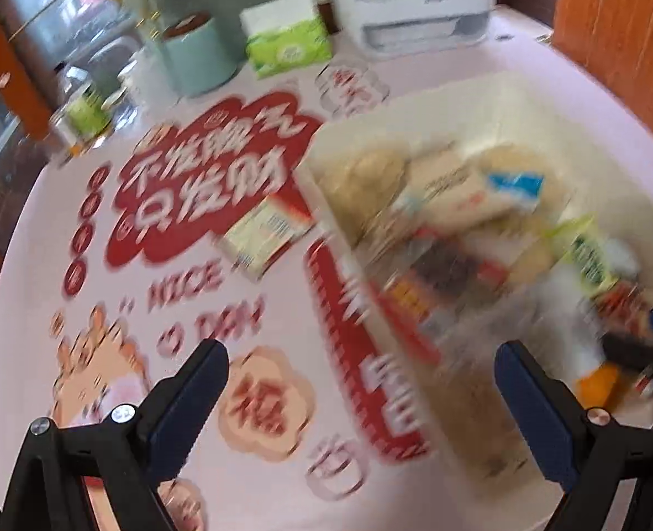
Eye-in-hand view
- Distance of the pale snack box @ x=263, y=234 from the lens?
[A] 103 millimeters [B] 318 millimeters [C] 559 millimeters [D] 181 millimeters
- [B]
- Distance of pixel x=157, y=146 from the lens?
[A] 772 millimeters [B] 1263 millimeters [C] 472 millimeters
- [C]
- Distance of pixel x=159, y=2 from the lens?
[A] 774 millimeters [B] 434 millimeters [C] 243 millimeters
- [B]
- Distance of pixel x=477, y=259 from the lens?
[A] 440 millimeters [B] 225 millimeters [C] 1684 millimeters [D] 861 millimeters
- [B]
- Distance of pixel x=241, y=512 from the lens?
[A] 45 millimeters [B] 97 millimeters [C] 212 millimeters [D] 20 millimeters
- [C]
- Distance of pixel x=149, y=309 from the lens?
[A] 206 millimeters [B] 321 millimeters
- [B]
